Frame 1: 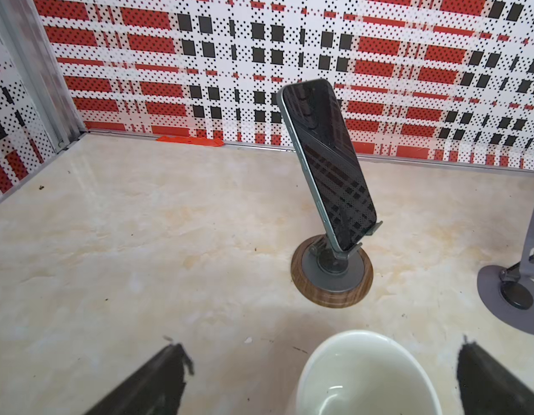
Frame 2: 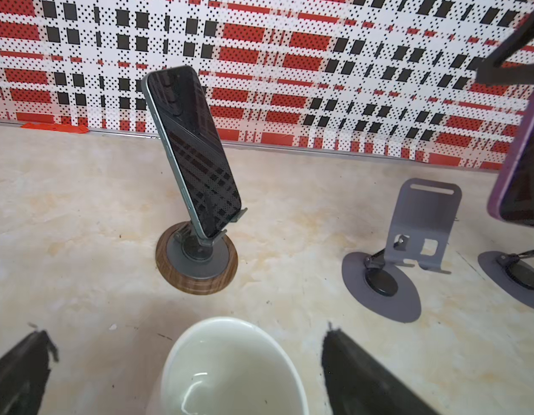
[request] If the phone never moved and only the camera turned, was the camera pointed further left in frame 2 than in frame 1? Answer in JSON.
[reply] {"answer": "no"}
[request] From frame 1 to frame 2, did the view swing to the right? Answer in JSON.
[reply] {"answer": "yes"}
